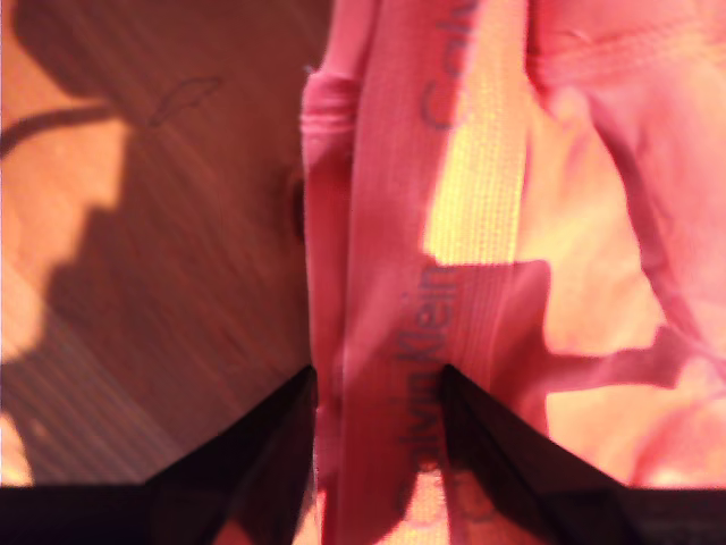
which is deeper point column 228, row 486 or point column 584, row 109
Point column 584, row 109.
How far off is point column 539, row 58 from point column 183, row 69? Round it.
~3 in.
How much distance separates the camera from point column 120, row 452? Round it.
~5 in.
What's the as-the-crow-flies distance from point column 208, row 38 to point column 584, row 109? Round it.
~3 in.
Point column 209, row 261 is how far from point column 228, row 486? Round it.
~2 in.
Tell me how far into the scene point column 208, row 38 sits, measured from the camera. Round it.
~4 in.
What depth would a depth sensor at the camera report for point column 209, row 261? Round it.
~5 in.
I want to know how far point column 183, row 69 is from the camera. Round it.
~4 in.
